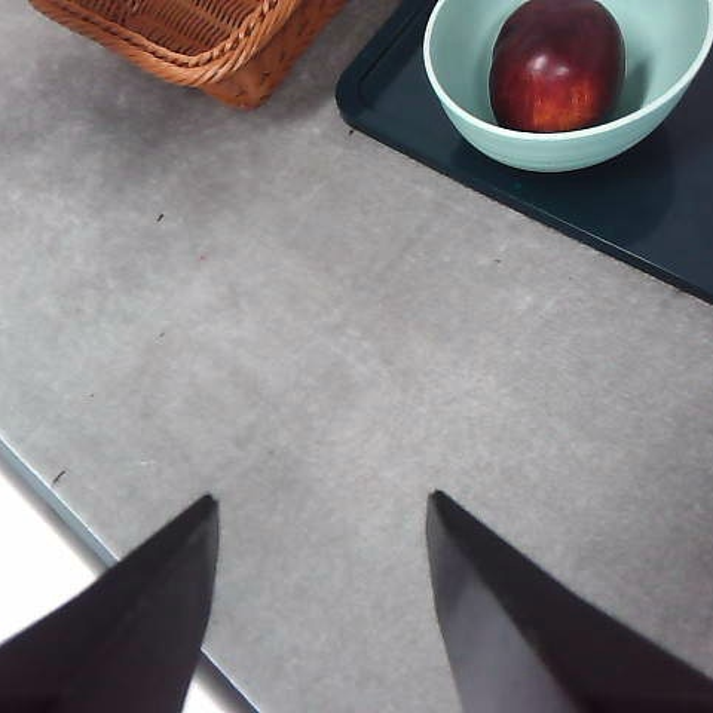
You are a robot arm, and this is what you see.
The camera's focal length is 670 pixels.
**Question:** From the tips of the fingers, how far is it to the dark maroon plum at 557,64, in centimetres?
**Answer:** 24.8 cm

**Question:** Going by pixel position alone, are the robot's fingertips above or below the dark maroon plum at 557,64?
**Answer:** below

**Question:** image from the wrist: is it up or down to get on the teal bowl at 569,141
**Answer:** up

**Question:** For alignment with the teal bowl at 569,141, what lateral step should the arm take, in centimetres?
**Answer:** 10.3 cm right

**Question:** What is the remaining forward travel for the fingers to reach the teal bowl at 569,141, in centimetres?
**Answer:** 18.7 cm

